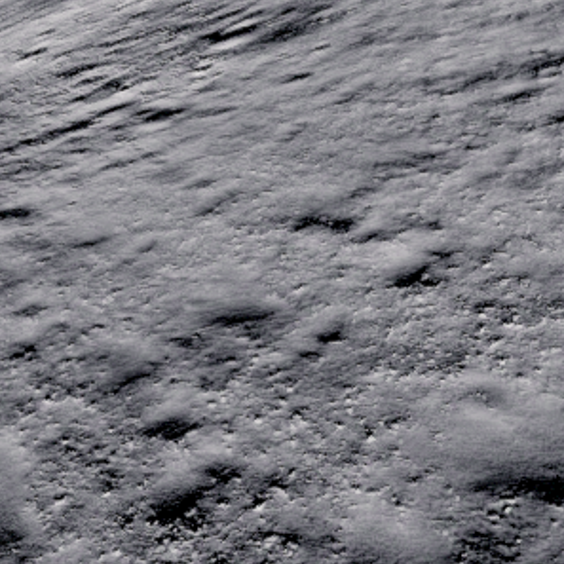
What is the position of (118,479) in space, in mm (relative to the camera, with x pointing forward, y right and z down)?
(6916, -1893, 2220)

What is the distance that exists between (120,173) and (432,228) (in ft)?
23.6

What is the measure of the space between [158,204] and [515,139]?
617 cm

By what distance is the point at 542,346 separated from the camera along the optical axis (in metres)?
7.14

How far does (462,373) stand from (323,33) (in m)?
11.5

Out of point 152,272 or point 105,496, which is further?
point 152,272

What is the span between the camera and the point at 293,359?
777 centimetres

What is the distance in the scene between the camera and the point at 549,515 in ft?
19.1

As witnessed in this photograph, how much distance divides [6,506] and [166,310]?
3423 millimetres

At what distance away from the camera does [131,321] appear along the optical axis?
9.05 m

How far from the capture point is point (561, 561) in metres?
5.52

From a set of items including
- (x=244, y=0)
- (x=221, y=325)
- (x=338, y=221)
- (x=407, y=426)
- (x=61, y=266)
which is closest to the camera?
(x=407, y=426)

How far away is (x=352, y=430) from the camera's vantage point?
22.4ft

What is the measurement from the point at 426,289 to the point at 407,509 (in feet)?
9.73

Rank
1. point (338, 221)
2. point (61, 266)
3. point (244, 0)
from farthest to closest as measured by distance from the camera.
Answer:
point (244, 0) → point (61, 266) → point (338, 221)

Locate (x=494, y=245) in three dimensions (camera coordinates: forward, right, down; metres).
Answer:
(8.49, 2.59, -0.52)

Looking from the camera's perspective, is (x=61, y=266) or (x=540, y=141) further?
(x=61, y=266)

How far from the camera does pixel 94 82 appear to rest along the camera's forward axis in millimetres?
18878

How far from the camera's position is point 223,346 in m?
8.22

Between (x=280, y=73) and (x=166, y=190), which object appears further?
(x=280, y=73)

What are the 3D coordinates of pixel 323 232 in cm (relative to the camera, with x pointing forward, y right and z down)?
(962, 56, -80)

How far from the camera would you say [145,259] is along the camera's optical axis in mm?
10292

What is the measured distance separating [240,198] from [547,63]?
5866 mm
